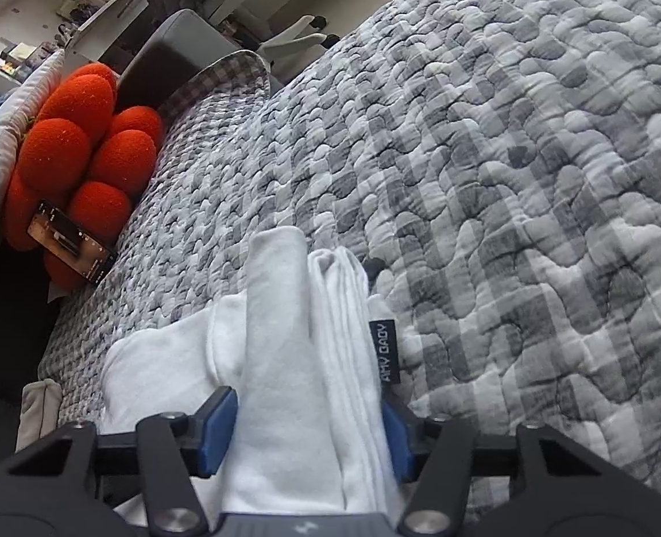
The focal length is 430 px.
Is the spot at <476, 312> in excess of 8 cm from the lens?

yep

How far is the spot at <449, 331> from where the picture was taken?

15.0 cm

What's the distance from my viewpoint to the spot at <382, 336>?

15.3 cm

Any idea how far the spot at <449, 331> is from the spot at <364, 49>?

25.3 cm

